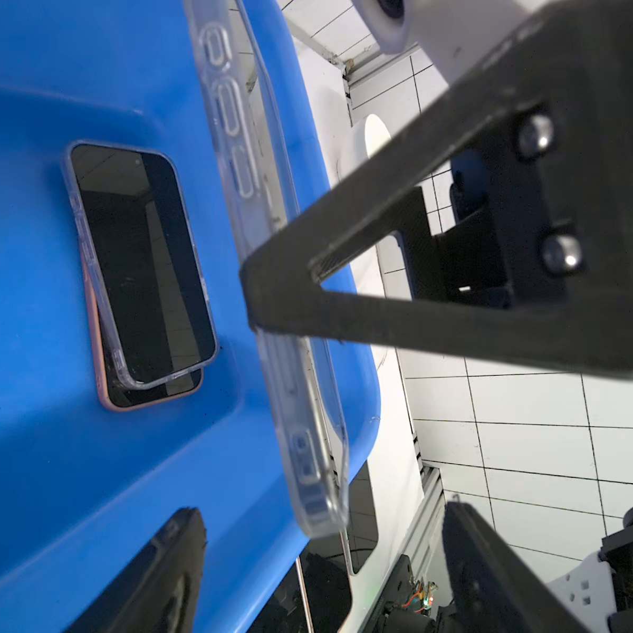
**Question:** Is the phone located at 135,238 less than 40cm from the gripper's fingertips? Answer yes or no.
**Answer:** yes

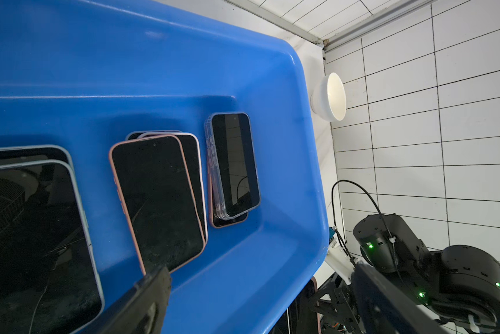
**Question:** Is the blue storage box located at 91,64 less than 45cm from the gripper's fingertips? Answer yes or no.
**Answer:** yes

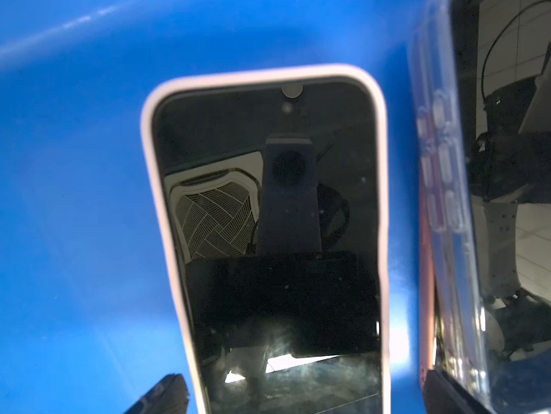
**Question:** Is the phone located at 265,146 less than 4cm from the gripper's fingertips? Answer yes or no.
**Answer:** no

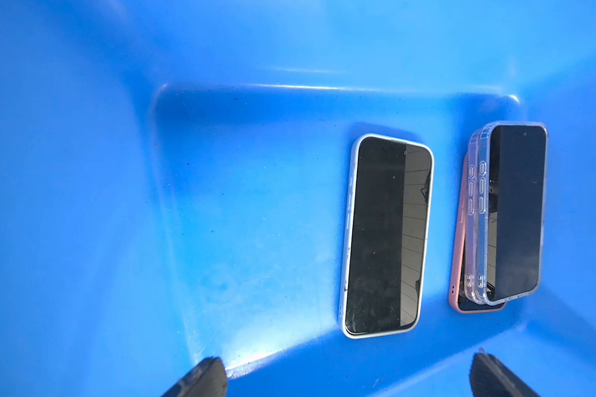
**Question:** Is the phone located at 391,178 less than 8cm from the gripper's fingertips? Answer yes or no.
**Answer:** no

